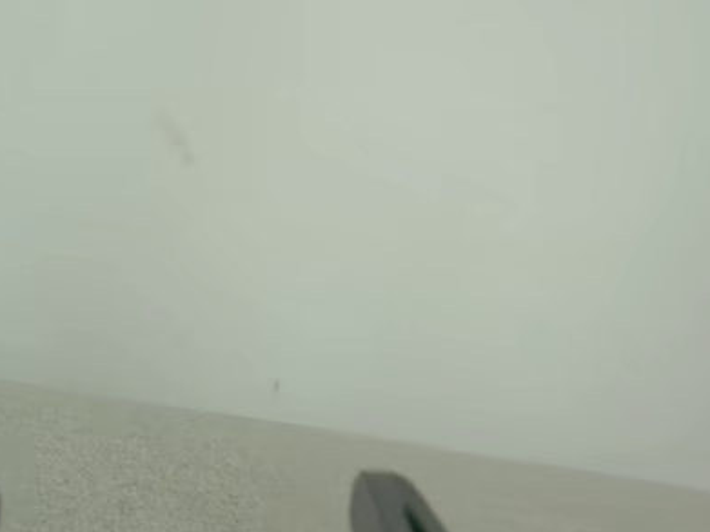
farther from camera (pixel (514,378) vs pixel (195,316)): pixel (514,378)
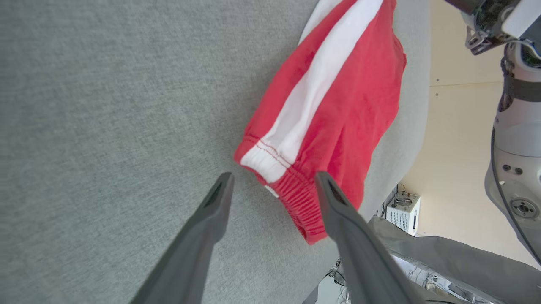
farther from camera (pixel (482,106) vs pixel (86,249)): pixel (482,106)
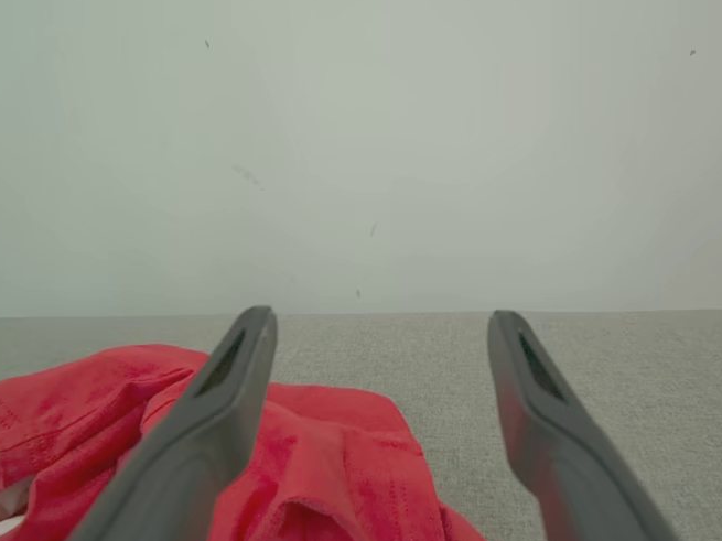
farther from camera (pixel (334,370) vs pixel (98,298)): pixel (98,298)
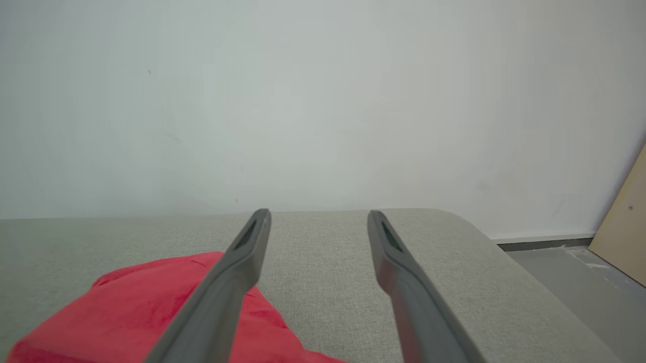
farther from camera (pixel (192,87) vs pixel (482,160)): pixel (482,160)
